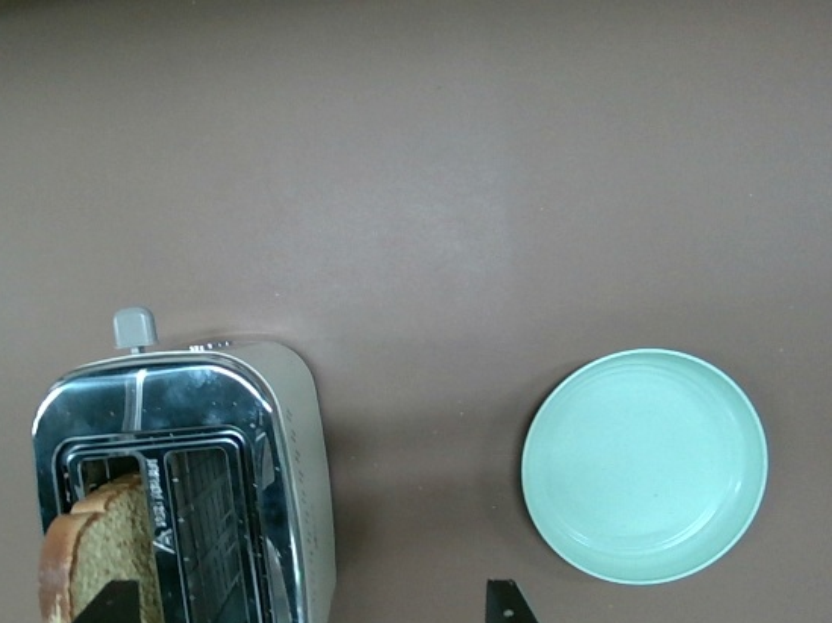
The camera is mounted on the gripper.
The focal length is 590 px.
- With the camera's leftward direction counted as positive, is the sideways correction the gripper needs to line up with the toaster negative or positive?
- positive
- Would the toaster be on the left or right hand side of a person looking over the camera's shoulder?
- left
